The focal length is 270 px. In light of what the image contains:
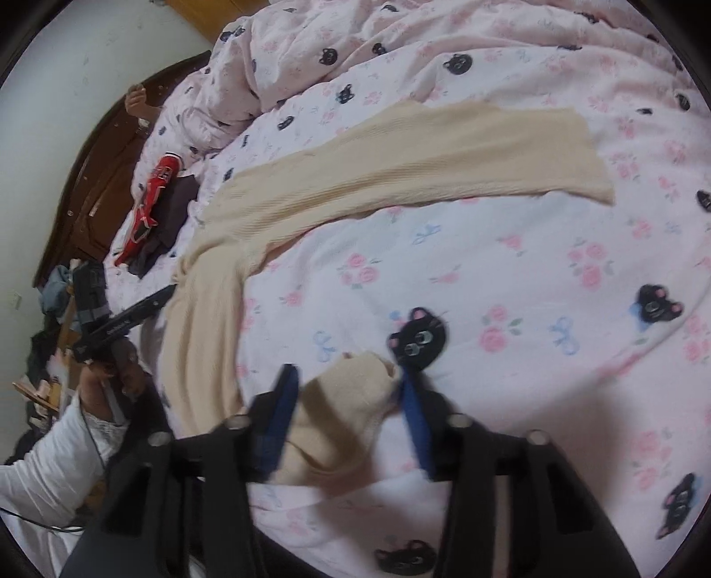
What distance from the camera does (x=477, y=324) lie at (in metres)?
0.118

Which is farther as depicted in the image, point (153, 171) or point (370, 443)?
point (153, 171)

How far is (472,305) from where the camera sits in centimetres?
12.3

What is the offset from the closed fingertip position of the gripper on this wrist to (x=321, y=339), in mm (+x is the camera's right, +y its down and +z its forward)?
(-17, -12, 30)

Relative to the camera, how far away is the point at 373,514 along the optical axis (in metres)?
0.100

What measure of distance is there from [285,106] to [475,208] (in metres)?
0.404

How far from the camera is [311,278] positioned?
0.603 feet

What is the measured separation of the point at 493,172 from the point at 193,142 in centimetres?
75.3

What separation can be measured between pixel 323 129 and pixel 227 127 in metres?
0.392

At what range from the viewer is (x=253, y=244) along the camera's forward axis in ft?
0.753

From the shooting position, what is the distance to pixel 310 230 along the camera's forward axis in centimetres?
20.4

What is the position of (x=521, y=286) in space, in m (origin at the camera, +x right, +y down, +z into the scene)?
(0.084, -0.006, 0.114)

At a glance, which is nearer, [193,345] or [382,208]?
[382,208]

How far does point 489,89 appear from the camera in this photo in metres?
0.169

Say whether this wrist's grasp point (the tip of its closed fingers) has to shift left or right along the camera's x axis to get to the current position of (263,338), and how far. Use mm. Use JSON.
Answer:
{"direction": "left", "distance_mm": 58}

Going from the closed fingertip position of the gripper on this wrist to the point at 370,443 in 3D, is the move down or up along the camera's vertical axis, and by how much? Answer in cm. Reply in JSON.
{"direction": "down", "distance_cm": 3.4}

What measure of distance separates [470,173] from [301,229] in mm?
132

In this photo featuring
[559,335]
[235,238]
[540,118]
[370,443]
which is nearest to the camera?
[559,335]

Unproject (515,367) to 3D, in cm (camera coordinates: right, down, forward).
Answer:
(7.4, 3.0, 10.1)

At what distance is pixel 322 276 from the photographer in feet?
0.590

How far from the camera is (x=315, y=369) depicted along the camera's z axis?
153mm

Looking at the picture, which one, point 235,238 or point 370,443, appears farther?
point 235,238

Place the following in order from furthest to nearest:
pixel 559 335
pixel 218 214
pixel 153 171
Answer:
pixel 153 171
pixel 218 214
pixel 559 335

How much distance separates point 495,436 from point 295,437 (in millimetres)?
95

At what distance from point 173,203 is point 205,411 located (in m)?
0.440

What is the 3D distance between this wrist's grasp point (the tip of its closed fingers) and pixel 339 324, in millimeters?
36

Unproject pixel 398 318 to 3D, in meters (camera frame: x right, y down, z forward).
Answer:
(0.027, 0.010, 0.140)
